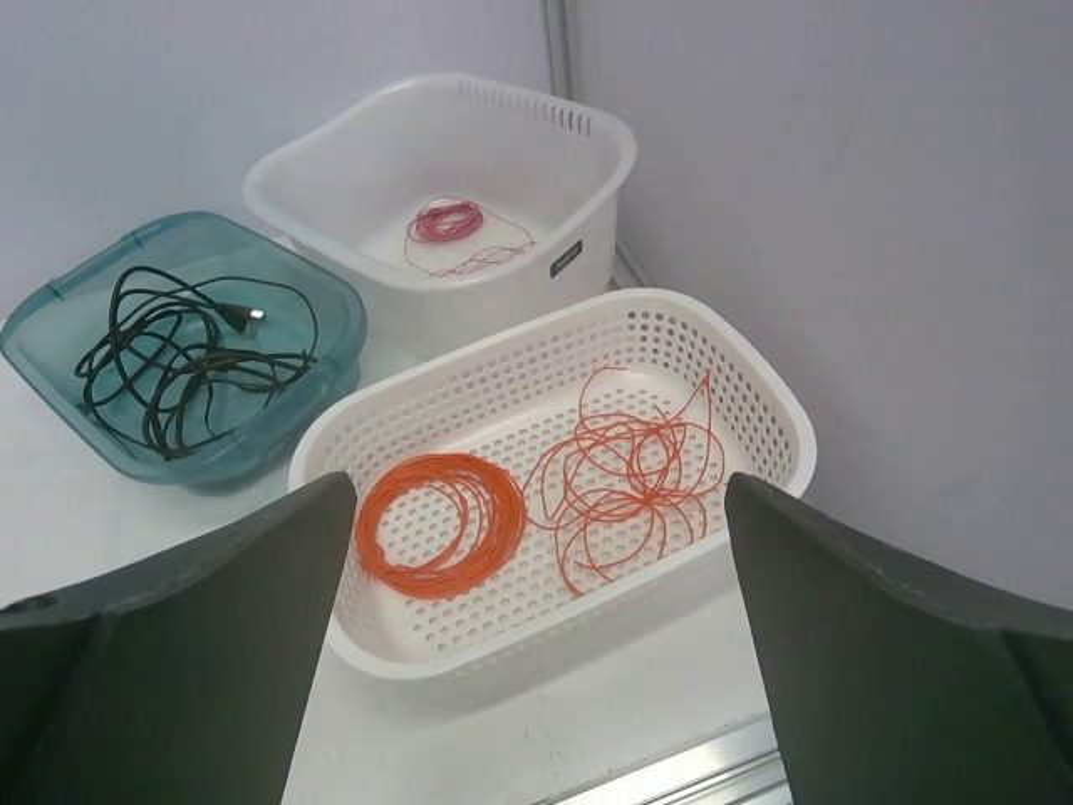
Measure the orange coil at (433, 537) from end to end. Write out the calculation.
Real size ≈ 12.8 cm
Endpoints: (405, 594), (474, 456)
Size in the image = √((474 - 405)² + (594 - 456)²) = 154 px
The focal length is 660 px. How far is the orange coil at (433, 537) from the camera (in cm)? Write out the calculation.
Depth = focal length × real size / size in the image = 660 × 12.8 / 154 = 54.9 cm
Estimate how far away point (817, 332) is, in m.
0.47
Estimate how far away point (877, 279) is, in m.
0.39
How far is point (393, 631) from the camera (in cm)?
48.0
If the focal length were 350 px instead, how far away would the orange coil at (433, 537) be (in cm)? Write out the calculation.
Depth = focal length × real size / size in the image = 350 × 12.8 / 154 = 29.1 cm
